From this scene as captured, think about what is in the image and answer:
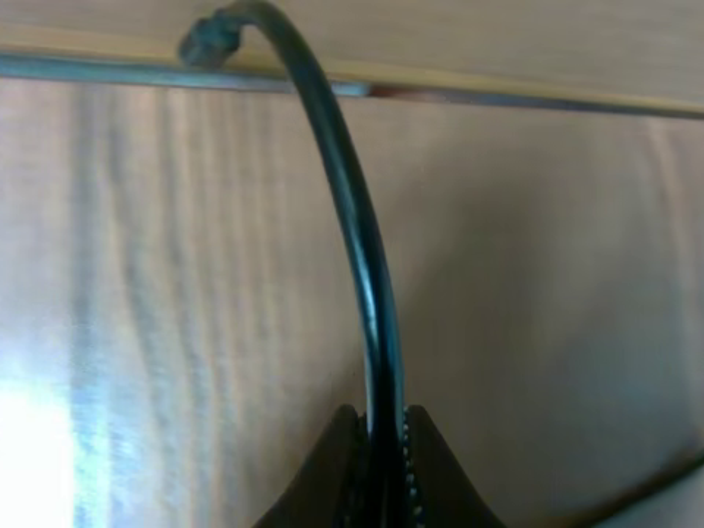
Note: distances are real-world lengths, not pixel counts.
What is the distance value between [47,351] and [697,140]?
0.788 ft

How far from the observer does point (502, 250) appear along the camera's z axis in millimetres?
154

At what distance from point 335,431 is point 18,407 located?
8.1 centimetres

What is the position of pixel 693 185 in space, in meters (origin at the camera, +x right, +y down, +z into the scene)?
(0.139, -0.032, 0.184)

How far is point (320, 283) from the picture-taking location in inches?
5.38

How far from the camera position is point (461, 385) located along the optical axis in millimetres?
142

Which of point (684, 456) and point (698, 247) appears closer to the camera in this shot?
point (684, 456)

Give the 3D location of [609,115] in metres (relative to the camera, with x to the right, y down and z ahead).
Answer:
(0.100, -0.058, 0.179)

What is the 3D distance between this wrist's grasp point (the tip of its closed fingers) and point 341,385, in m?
0.039

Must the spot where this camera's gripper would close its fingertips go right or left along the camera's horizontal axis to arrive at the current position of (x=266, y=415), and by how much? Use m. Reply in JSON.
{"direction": "left", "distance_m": 0.028}

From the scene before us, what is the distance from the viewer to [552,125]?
0.558 feet

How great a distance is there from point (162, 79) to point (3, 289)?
0.221ft

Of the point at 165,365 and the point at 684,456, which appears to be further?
the point at 684,456

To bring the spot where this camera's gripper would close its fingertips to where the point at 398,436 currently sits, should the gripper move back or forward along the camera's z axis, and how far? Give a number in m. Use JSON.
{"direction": "back", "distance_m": 0.017}

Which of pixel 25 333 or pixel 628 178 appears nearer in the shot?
pixel 25 333

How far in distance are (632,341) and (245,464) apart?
0.440ft

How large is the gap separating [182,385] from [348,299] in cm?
4.9

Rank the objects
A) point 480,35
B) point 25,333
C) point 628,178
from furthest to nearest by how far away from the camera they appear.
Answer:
point 628,178
point 480,35
point 25,333

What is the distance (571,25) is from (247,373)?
0.443 feet

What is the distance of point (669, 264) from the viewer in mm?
173

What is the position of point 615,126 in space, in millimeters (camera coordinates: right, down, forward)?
(102, -53, 178)

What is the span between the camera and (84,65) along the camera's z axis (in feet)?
0.433

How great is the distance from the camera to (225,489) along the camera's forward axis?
0.396ft

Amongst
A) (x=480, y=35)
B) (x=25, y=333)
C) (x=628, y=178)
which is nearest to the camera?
(x=25, y=333)

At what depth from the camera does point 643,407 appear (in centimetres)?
15.7

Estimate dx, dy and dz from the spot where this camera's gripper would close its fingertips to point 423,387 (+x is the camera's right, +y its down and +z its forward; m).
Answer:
(0.016, 0.002, 0.043)

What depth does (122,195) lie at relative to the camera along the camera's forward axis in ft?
0.420
